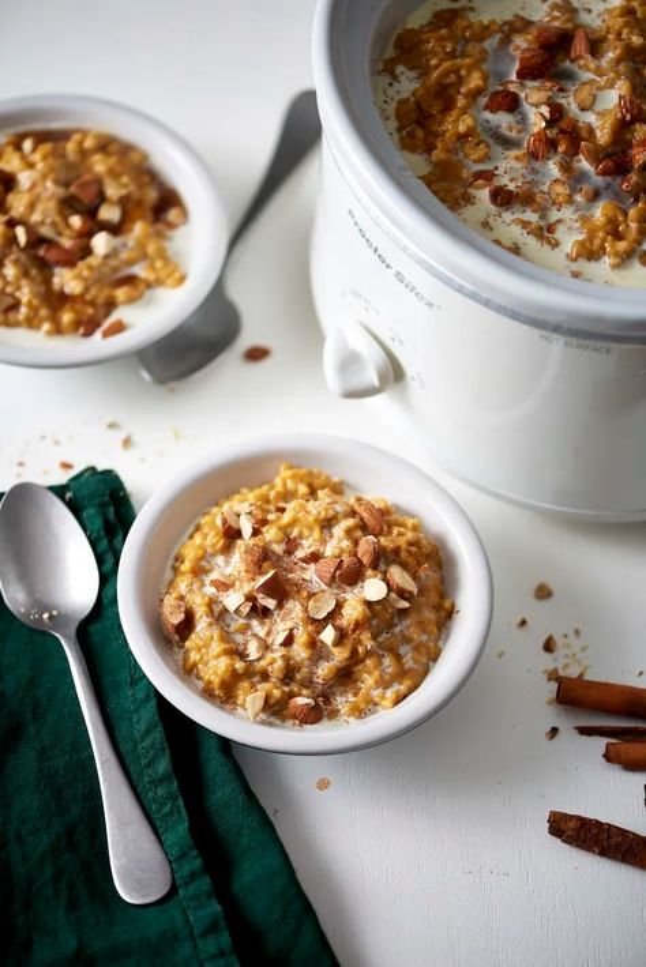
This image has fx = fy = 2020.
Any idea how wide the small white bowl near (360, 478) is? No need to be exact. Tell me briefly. Something like 6 in.
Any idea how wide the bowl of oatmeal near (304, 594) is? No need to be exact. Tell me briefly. Something like 6 in.
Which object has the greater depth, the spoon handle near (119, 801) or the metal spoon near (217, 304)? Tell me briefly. I'd go with the metal spoon.
